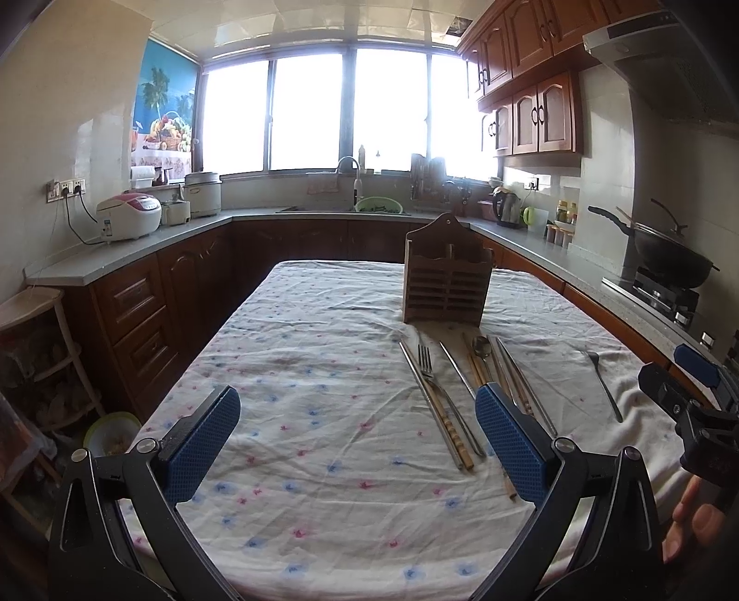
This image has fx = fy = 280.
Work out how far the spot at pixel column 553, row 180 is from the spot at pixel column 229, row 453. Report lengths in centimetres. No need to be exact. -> 199 cm
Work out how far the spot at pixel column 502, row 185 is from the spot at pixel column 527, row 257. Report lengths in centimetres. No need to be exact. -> 155 cm
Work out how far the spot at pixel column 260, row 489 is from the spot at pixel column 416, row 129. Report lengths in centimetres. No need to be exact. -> 246 cm
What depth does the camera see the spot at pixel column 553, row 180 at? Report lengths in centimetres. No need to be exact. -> 135 cm
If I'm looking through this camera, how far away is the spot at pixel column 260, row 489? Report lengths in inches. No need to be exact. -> 8 in
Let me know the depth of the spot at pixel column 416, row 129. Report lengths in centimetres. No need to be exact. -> 199 cm
